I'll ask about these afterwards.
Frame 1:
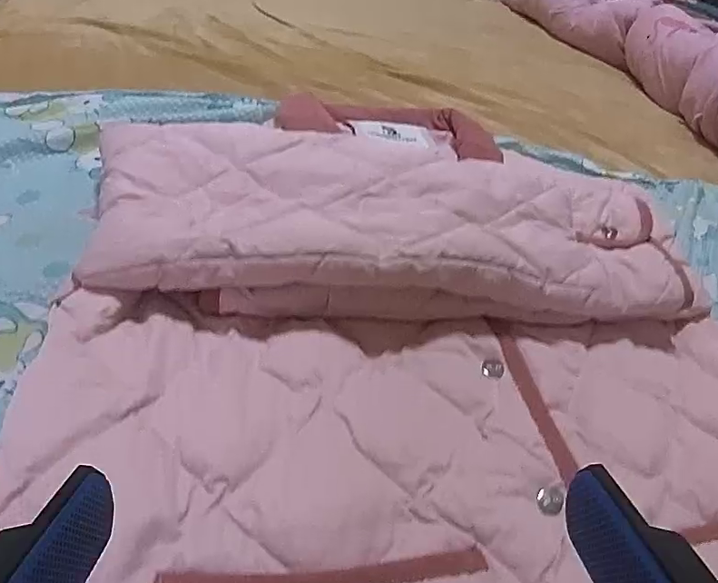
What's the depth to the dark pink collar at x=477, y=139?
0.566 m
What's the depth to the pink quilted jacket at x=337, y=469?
0.253 m
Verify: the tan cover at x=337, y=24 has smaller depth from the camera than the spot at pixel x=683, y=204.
nope
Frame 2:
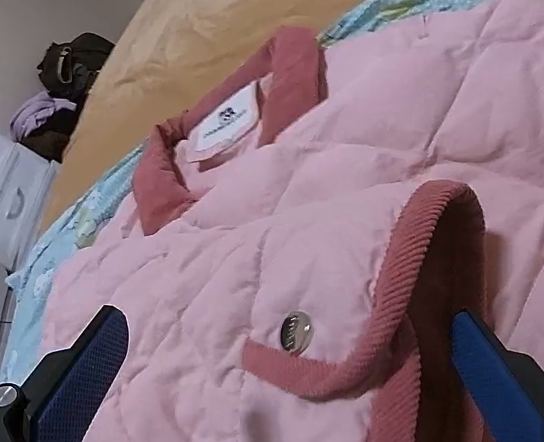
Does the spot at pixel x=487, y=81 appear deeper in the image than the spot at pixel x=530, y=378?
yep
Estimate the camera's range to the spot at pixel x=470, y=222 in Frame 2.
0.113 m
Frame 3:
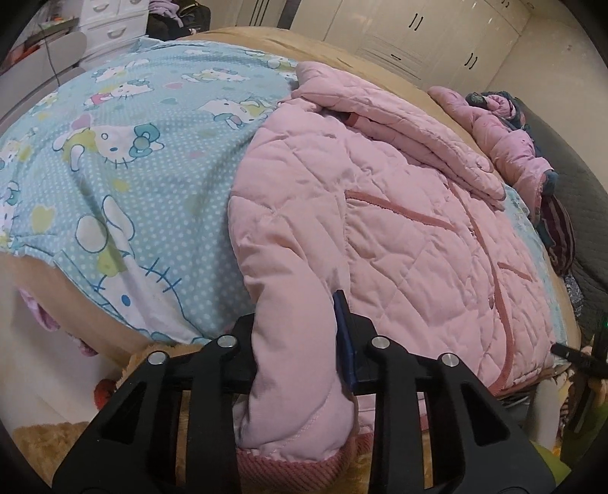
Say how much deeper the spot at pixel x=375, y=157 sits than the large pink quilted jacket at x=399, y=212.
0.056 m
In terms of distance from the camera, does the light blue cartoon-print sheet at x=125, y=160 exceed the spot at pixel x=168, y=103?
nope
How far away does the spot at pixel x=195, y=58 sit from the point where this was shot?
0.341 m
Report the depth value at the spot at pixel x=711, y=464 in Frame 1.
0.291 m
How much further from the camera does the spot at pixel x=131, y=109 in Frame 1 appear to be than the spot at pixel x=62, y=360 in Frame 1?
0.275 m
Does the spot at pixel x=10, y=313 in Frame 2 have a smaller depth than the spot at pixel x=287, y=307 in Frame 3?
nope
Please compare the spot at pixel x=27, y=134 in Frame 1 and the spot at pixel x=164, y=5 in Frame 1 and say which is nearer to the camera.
the spot at pixel x=27, y=134 in Frame 1
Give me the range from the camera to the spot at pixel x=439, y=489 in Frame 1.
0.254 m
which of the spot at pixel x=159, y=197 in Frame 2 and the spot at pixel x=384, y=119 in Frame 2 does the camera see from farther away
the spot at pixel x=159, y=197 in Frame 2
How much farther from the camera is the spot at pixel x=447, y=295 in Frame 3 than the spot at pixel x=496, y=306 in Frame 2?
0.034 m
